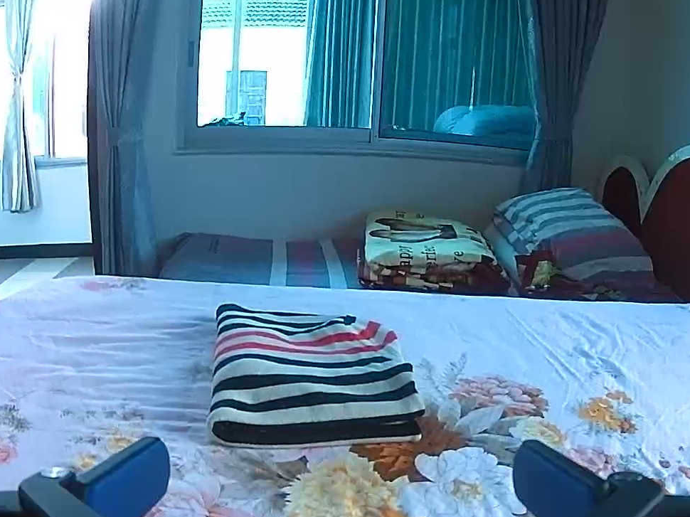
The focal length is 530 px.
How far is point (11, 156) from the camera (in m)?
3.277
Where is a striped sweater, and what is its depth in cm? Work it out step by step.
Location: (295, 380)
Edge pixels: (213, 373), (415, 387)
Span in pixels = sqrt((415 - 213)**2 + (387 - 373)**2) = 202 px
Real span ~ 20.8 cm
Depth = focal length * real span / span in pixels = 530 * 20.8 / 202 = 54.6 cm
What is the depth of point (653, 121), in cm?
200.1
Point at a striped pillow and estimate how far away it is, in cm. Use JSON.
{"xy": [564, 223], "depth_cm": 184.9}
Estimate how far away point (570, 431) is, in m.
0.554
